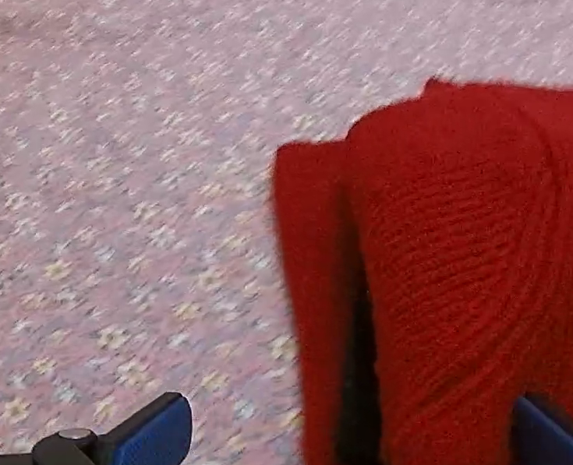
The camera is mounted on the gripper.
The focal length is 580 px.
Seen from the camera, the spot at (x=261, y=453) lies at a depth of 19.6 cm.
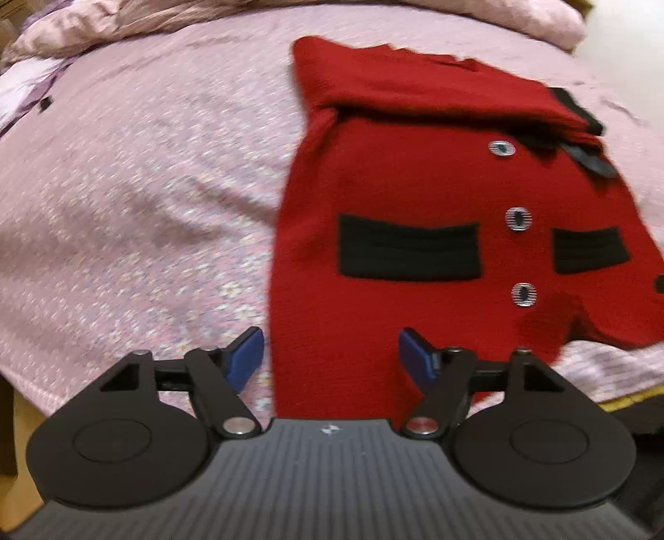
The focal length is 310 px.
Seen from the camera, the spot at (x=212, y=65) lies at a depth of 34.4 cm.
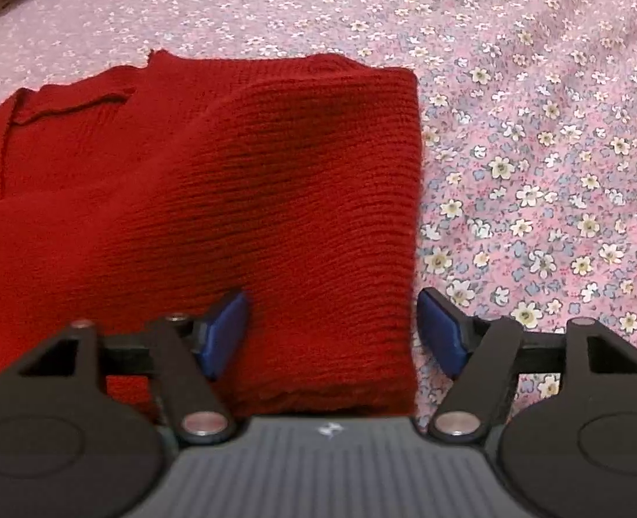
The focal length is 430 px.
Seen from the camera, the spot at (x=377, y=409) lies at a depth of 13.1 cm.
